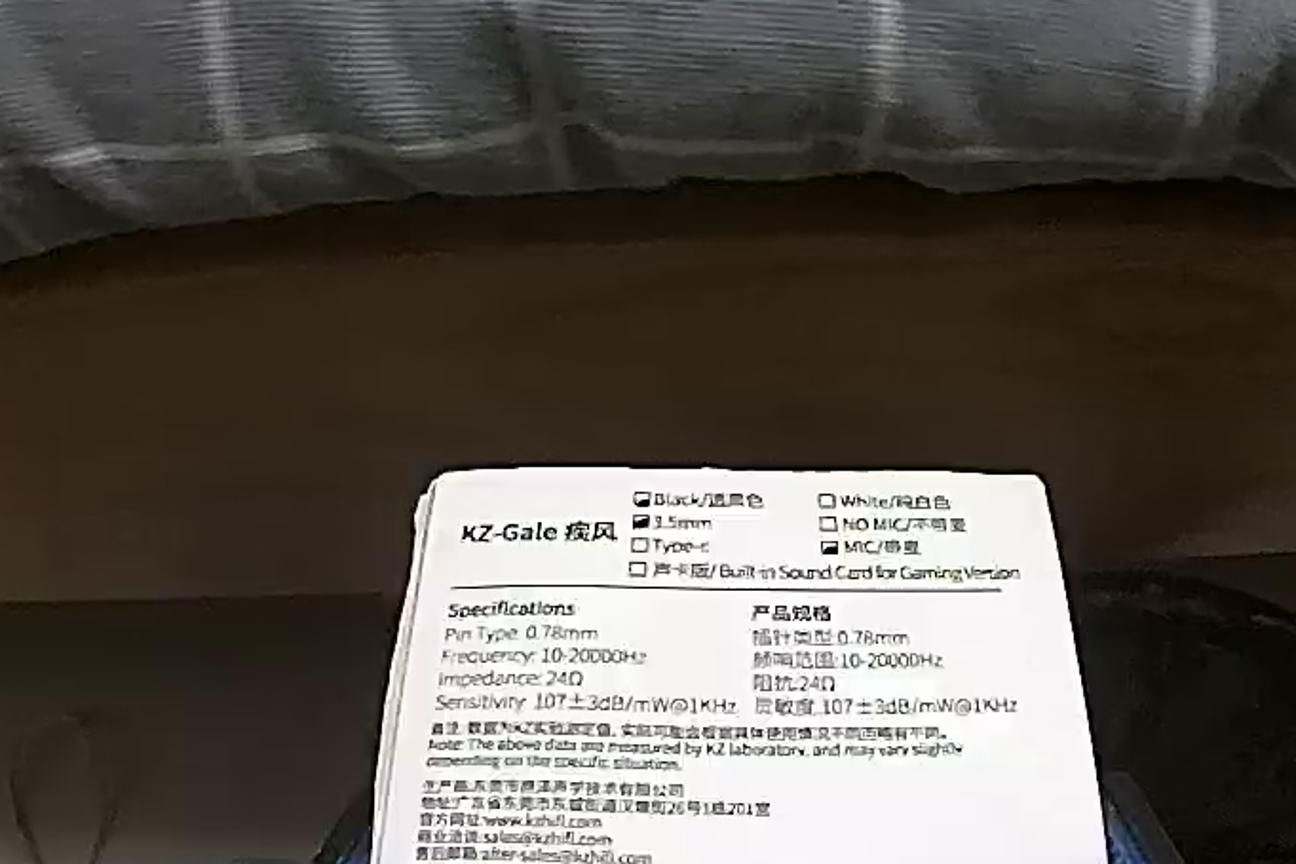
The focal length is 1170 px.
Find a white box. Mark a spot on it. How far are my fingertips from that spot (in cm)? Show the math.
Where the fingertips would meet: pixel (735, 830), depth ≈ 13.1 cm
White box: pixel (740, 817), depth ≈ 10.3 cm
Forward = object depth − fingertip depth = 10.3 − 13.1 = -2.8 cm
Right of the fingertips ≈ 0.0 cm
Down from the fingertips ≈ -0.8 cm
Distance = √(forward² + right² + down²) = √((-2.8)² + 0.0² + (-0.8)²) = 2.9 cm
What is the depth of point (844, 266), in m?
0.214
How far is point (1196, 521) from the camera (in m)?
0.338
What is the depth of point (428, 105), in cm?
15.3
